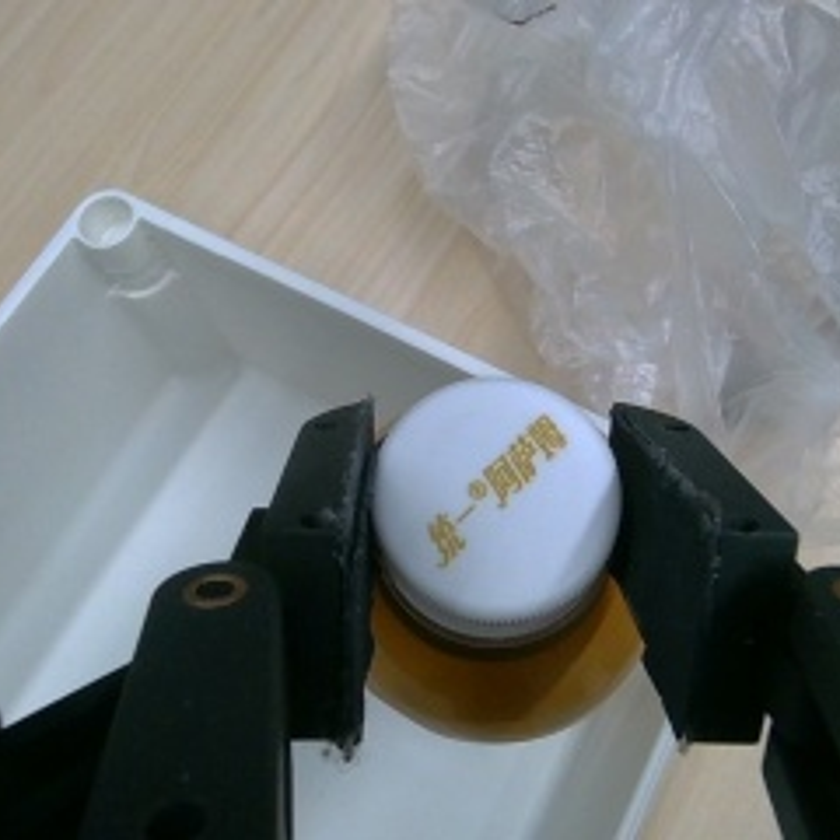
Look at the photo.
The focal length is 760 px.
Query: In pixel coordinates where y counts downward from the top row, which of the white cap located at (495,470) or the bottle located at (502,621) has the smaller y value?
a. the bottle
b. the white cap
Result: b. the white cap
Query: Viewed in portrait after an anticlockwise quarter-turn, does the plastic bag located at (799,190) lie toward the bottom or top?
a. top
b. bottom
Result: a. top
